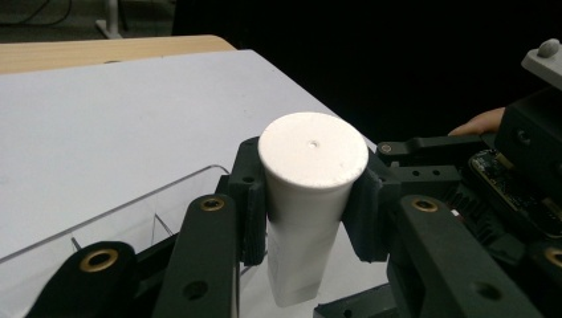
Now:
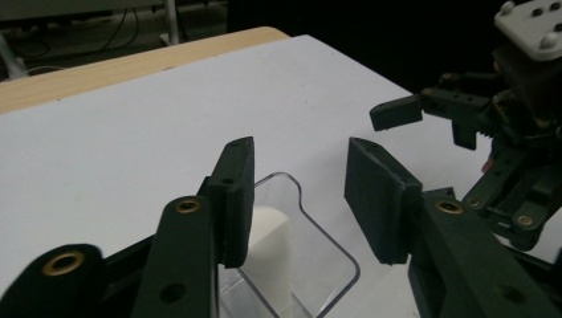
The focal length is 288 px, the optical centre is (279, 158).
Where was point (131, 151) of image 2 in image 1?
[66, 140]
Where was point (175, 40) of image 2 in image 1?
[114, 29]
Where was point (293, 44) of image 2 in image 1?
[238, 57]
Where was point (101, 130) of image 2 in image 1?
[31, 115]
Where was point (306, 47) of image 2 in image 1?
[251, 61]
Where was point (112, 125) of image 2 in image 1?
[44, 111]
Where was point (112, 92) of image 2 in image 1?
[45, 77]
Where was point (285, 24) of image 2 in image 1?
[233, 33]
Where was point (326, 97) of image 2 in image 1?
[264, 109]
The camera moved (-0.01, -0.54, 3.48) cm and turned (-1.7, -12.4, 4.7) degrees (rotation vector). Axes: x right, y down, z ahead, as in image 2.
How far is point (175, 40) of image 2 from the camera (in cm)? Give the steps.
Match in image 1: (114, 29)
Lens distortion: small
Without the rotation = (114, 29) rotated by (1.7, 12.4, -4.7) degrees = (178, 42)
Shift in x = 178 - 175 = 3 px, too small to triangulate
Depth by eye ≈ 155.2 cm
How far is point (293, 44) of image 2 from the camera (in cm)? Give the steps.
Match in image 1: (238, 57)
Lens distortion: small
Without the rotation = (238, 57) rotated by (1.7, 12.4, -4.7) degrees = (292, 50)
Shift in y = 50 - 44 = 6 px, too small to triangulate
Depth by eye ≈ 47.6 cm
